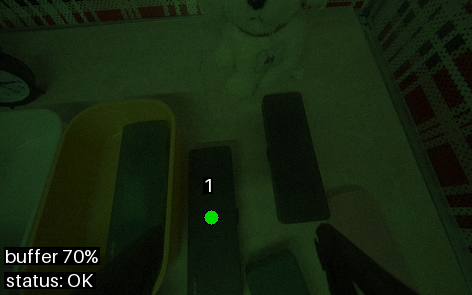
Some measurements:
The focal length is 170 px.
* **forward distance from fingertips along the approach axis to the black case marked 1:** 10.2 cm.
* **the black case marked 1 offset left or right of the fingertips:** Left 3.8 cm.
